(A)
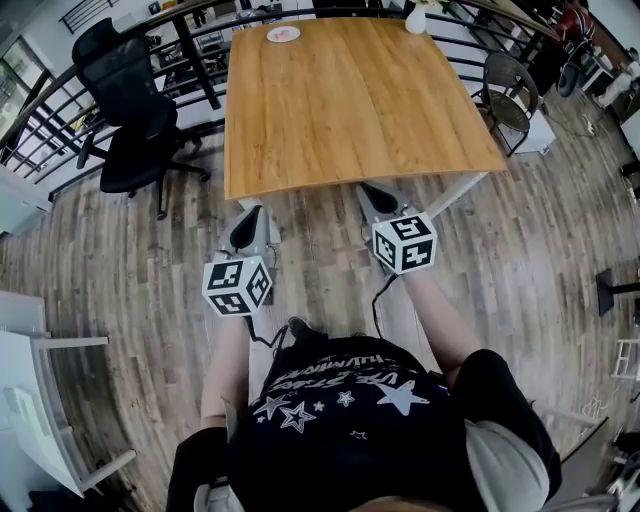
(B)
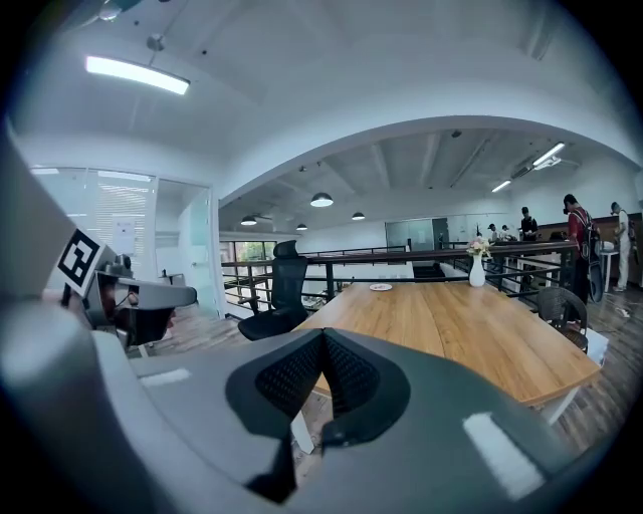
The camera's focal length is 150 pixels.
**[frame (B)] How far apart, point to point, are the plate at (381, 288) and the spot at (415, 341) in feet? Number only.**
1.9

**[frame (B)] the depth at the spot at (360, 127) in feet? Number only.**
3.8

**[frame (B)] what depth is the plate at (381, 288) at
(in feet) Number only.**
3.2

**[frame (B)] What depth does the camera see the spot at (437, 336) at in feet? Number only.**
1.3

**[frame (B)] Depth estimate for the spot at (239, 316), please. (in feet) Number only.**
7.3

